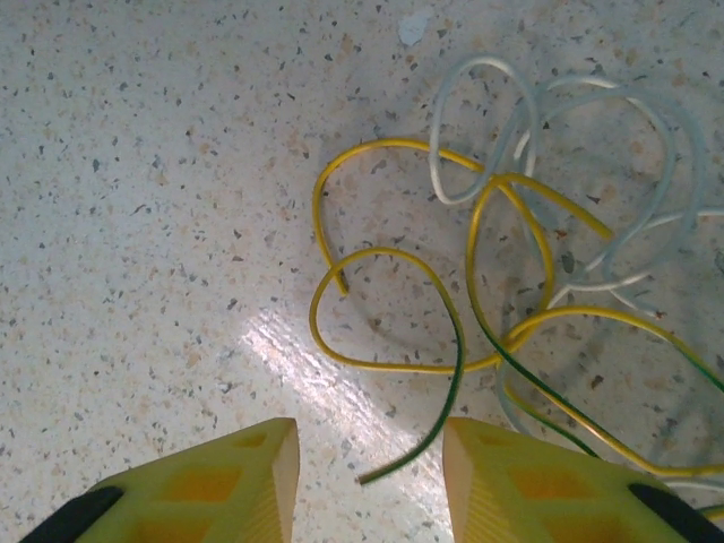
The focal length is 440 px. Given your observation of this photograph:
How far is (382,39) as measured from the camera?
0.389 feet

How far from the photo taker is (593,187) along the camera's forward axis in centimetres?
10.4

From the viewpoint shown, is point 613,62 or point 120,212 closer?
point 613,62

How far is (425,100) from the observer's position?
11.6 cm

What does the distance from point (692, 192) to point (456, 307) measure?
0.193 ft

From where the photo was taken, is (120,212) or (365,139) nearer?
(365,139)

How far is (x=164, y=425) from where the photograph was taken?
0.150 meters

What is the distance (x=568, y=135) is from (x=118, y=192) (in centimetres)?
14.1

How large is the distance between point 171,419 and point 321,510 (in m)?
0.059

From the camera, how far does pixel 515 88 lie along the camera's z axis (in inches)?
4.27

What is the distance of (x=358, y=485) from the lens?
128 millimetres

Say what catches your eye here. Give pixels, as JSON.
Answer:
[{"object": "yellow-green wire", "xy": [396, 368]}, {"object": "whitish wire", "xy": [484, 63]}]

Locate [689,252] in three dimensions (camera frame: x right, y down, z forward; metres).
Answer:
(0.073, -0.005, 0.098)

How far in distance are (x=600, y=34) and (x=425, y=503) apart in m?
0.126

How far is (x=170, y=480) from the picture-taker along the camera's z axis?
6.8cm

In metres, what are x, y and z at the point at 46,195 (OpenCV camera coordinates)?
(-0.118, -0.030, 0.163)

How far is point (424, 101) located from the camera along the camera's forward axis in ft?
0.380

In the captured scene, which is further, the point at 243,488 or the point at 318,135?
the point at 318,135
